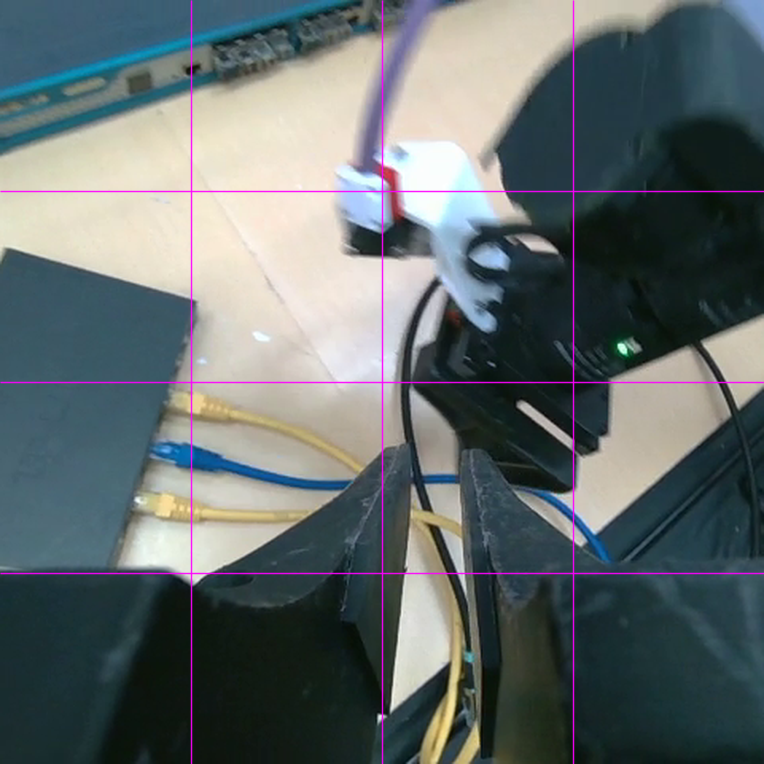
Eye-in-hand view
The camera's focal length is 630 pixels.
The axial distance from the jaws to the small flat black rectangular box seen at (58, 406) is 0.112 meters.
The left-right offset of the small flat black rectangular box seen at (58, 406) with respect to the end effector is 0.199 meters to the left.
